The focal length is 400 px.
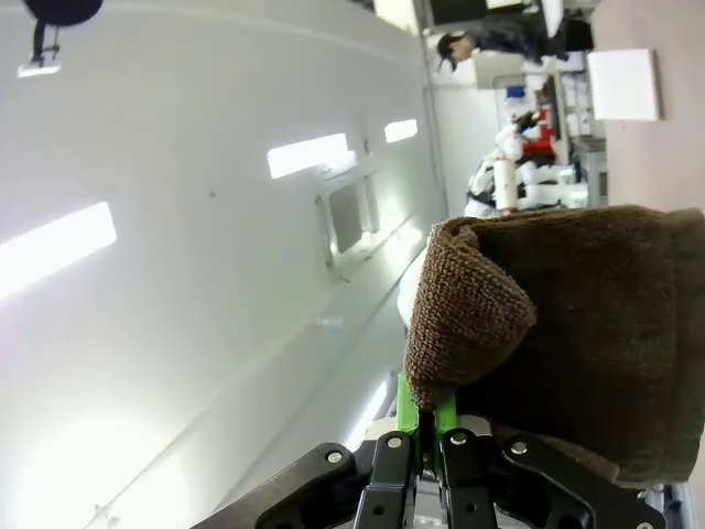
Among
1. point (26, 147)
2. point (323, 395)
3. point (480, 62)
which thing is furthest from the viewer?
point (480, 62)

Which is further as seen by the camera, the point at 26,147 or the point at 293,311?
the point at 293,311

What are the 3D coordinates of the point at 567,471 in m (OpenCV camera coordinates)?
(0.051, 0.045, 0.076)

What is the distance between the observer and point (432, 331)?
0.368 ft

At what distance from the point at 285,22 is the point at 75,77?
180.5cm

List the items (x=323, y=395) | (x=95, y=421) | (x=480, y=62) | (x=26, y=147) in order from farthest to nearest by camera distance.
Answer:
(x=480, y=62) > (x=323, y=395) > (x=95, y=421) > (x=26, y=147)

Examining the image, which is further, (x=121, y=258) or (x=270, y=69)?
(x=270, y=69)

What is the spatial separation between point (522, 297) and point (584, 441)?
0.068 m

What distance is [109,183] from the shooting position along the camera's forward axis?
1.493 metres

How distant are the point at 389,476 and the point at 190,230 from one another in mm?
2025

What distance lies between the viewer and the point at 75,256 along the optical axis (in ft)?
4.452

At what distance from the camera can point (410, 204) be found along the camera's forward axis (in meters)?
4.843

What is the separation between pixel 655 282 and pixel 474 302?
69mm

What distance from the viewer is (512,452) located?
0.087 m

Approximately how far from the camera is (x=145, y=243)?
168.3cm

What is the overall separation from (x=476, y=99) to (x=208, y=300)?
17.476 feet

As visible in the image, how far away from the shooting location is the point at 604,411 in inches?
4.63

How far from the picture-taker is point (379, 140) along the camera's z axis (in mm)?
4060

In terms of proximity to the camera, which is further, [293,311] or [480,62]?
[480,62]

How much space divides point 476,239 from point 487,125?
20.814 ft

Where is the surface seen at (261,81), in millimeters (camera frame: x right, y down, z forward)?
(-555, -1279, 2376)

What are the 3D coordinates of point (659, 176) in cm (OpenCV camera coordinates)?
(46.9, -15.0, 45.9)

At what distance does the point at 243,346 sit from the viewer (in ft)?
7.447
